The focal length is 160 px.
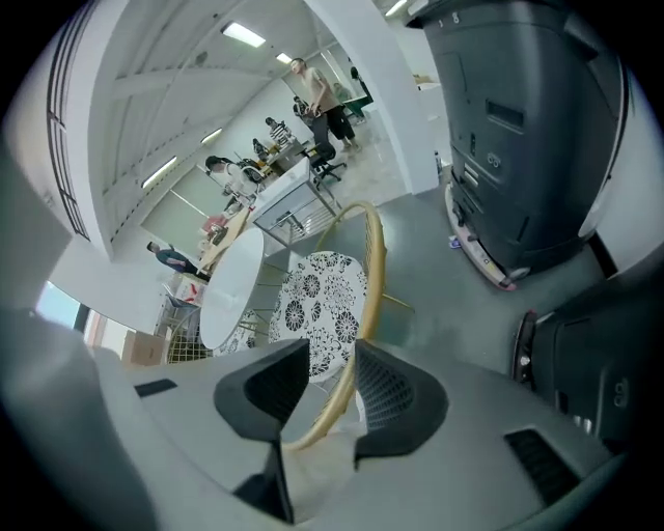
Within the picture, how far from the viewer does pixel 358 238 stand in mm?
1201

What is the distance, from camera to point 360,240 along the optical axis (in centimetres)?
118.0

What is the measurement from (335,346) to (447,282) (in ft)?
2.244

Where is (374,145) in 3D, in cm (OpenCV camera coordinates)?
(76.5, -212.6, 235.4)

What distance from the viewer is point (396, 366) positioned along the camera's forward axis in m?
0.064

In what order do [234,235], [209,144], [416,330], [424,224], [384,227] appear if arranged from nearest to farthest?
[416,330]
[424,224]
[384,227]
[234,235]
[209,144]

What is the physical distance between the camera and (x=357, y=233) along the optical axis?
122.4 cm

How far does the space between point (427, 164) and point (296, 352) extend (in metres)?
1.258

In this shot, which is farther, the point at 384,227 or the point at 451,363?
the point at 384,227

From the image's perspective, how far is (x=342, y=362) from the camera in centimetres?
35.4

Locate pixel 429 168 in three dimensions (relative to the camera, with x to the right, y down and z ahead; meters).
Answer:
(0.674, -0.665, 0.879)

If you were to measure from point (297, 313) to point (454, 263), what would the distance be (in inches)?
32.54

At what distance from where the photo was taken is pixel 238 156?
4.670 metres

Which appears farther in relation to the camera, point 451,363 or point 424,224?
point 424,224

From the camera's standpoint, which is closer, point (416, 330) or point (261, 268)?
point (261, 268)

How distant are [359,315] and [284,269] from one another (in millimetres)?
1308

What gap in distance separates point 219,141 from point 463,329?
746.9 centimetres

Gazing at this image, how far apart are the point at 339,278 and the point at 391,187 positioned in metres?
1.653

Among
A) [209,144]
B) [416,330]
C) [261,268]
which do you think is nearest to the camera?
[261,268]

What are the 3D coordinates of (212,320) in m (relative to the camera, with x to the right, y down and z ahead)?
(-0.453, 0.214, 0.498)

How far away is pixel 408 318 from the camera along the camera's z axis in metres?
0.748

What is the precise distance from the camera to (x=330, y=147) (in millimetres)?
2028

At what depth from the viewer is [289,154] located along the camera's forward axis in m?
3.140
